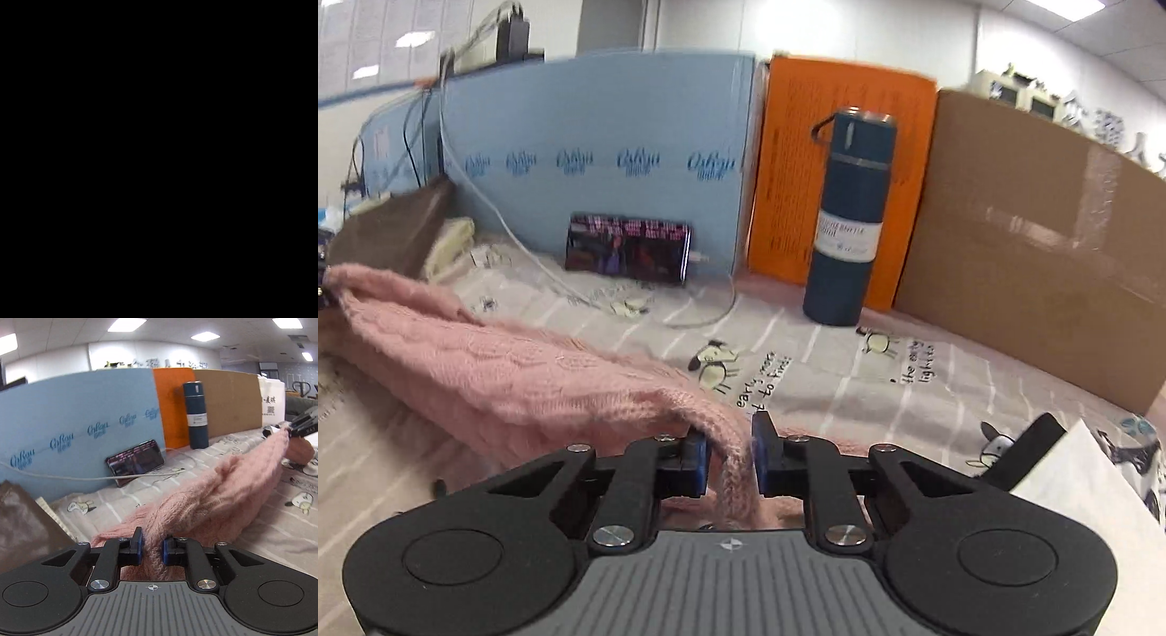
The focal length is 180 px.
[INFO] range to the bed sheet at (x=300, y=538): 170 mm
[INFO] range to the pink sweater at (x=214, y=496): 149 mm
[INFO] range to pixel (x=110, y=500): 332 mm
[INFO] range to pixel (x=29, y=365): 2507 mm
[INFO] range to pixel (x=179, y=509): 123 mm
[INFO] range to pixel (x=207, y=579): 61 mm
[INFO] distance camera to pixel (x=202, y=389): 504 mm
